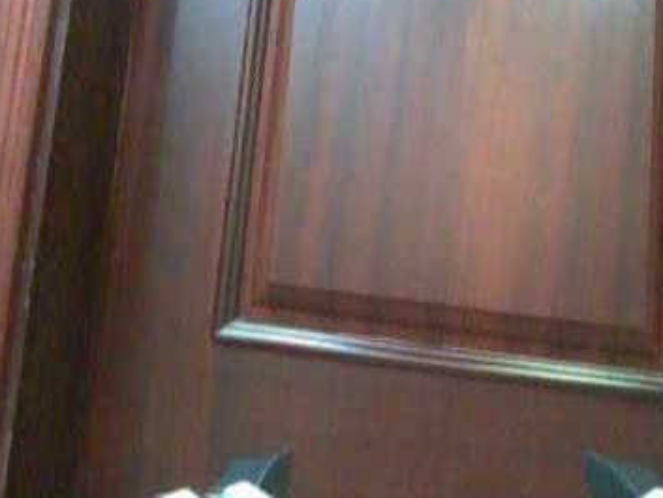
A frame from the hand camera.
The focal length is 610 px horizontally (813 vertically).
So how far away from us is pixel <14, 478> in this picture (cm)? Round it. It's roughly 52cm from the lens.
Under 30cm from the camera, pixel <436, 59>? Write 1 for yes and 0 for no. 0
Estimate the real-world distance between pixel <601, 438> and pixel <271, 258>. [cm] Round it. Approximately 33cm.
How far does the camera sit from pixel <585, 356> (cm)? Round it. Looks like 53cm.
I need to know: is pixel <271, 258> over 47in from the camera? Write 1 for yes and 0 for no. 0
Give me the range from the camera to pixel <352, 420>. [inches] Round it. I'd say 22in.
